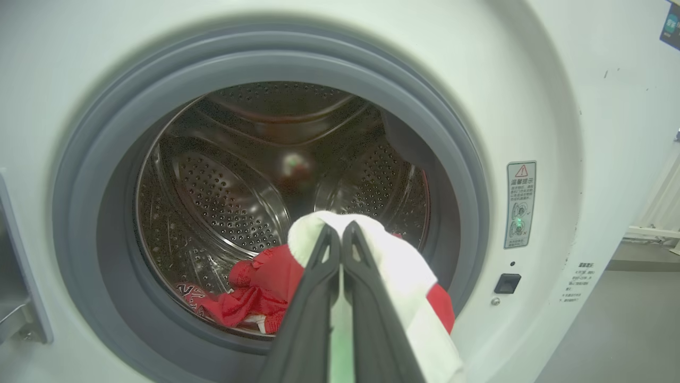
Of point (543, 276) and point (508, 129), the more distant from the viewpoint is point (543, 276).
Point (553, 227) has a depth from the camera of 18 centimetres.
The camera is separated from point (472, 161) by 16 centimetres.
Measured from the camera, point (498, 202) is 17 centimetres away.
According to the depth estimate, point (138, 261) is 22 centimetres from the camera.
